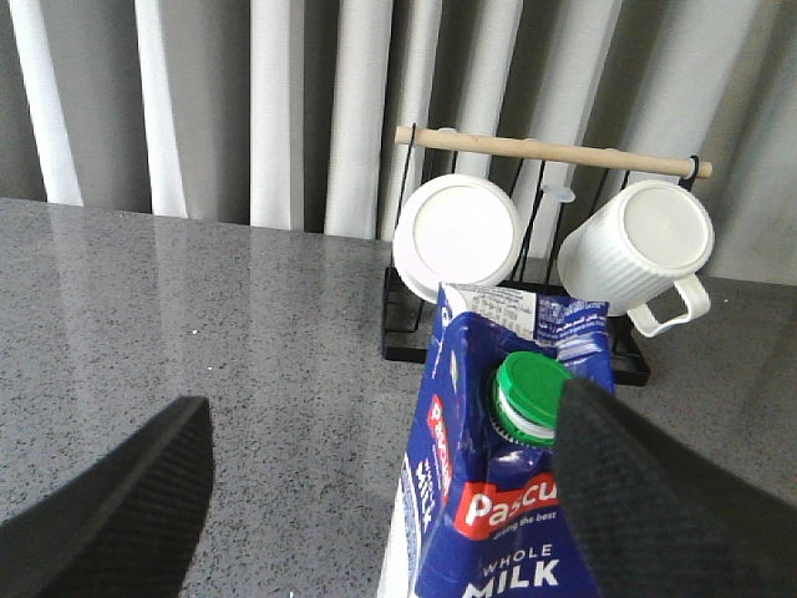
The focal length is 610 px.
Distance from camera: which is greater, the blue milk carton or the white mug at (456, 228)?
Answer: The white mug
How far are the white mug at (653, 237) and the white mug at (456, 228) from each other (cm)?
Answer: 13.7 centimeters
